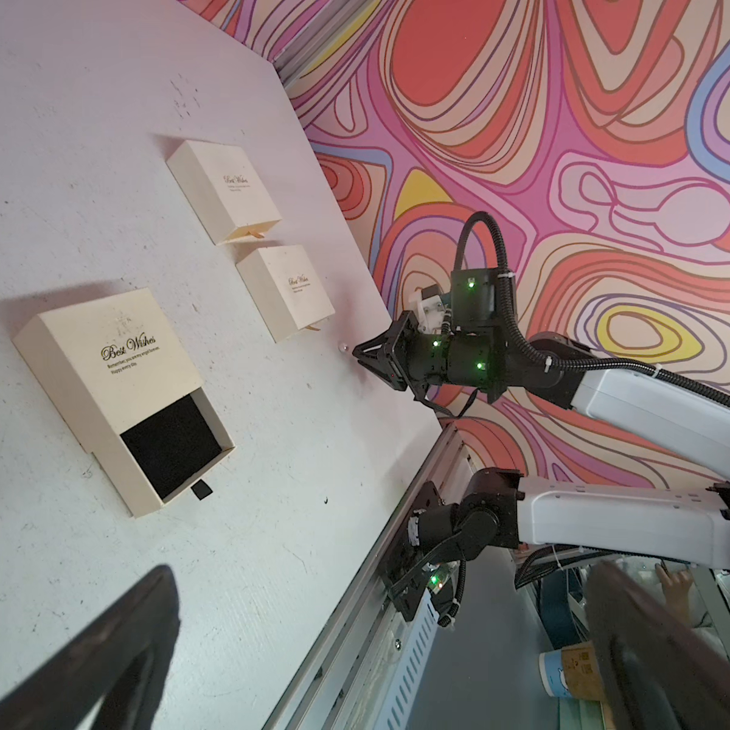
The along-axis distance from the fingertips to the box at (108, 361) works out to 0.166 m.
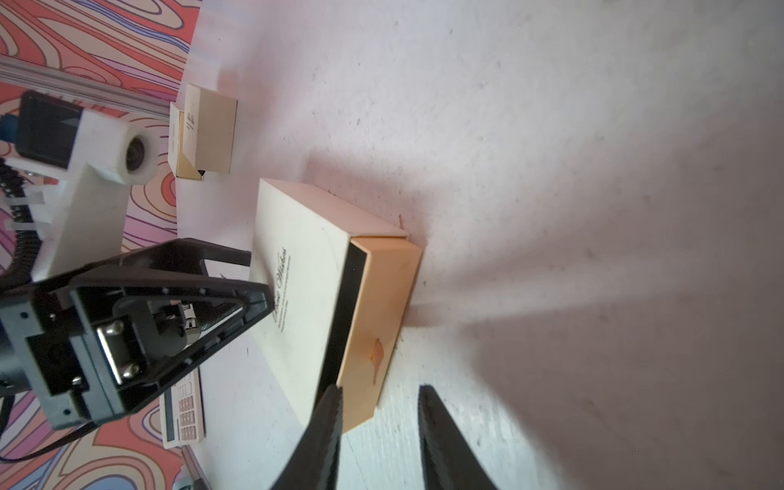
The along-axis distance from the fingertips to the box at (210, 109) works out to 0.260 m.
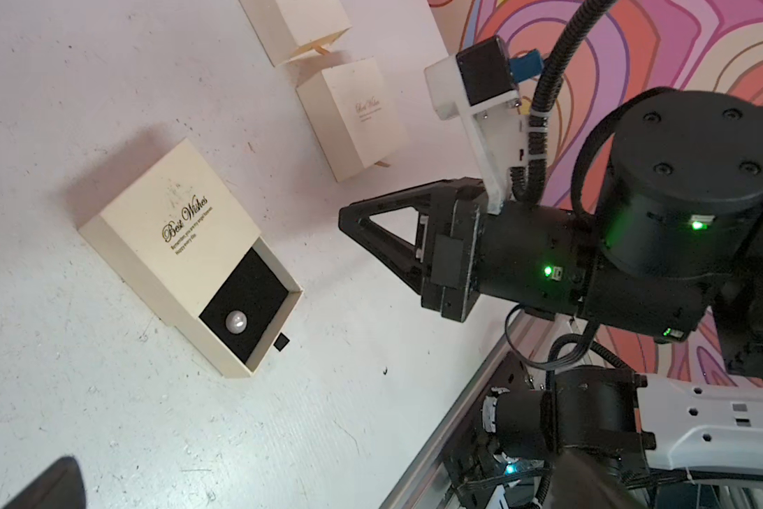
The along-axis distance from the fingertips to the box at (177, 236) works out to 0.184 m.
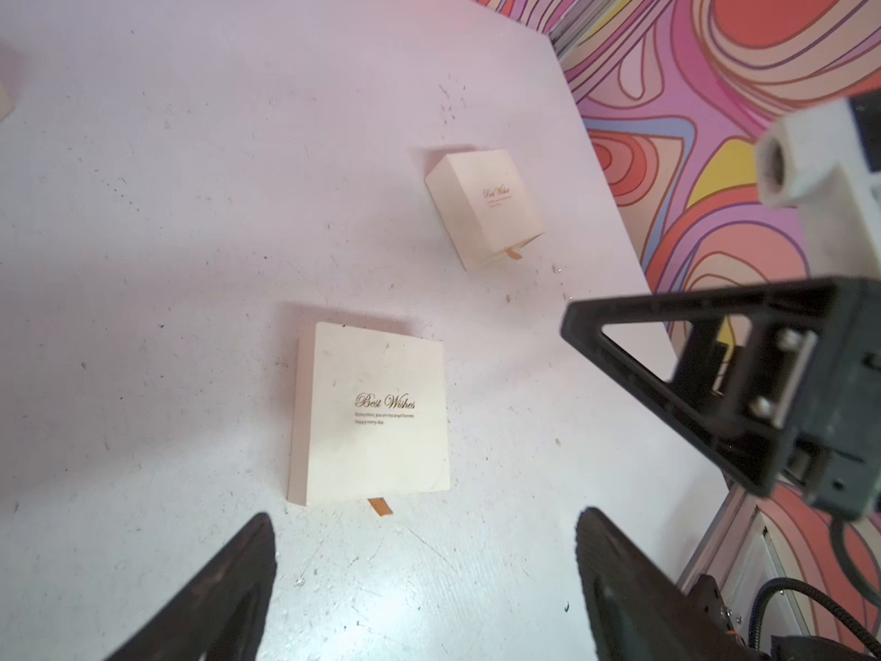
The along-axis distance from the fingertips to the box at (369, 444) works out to 0.097 m.
